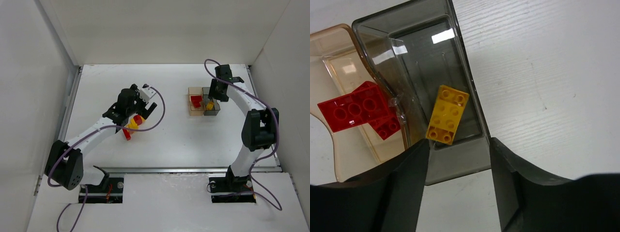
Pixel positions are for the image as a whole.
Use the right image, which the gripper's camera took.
Would the gripper still be short of the yellow brick seen at (x=448, y=114) after advancing 0.04 meters in the direction it points?
(A) No
(B) Yes
Answer: (B)
Determine whether the yellow brick seen at (x=448, y=114) is positioned to the right of the gripper in the frame.
(A) Yes
(B) No
Answer: (B)
Looking at the image, is the amber bin seen at (x=339, y=43) situated on the gripper's left or right?
(A) left
(B) right
Answer: (A)
What advance is still needed to bring the fingertips level with the amber bin seen at (x=339, y=43)?
(A) 0.05 meters
(B) 0.09 meters
Answer: (B)
Gripper aimed at the grey bin seen at (x=460, y=162), within 0.03 meters?
(A) No
(B) Yes
Answer: (A)
How far away does the grey bin seen at (x=460, y=162) sit from the point where this was shot?
(A) 0.15 meters
(B) 0.21 meters
Answer: (B)
